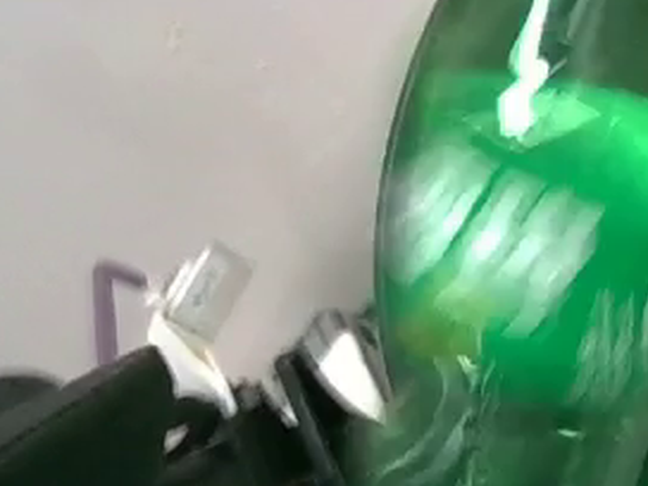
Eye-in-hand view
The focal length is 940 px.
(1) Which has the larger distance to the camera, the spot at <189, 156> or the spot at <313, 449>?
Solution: The spot at <189, 156>
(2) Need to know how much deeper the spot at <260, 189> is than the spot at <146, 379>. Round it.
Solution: 56 cm
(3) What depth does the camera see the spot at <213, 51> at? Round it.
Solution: 62 cm
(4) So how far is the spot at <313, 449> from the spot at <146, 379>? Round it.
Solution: 24 cm
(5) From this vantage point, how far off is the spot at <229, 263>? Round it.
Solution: 43 cm
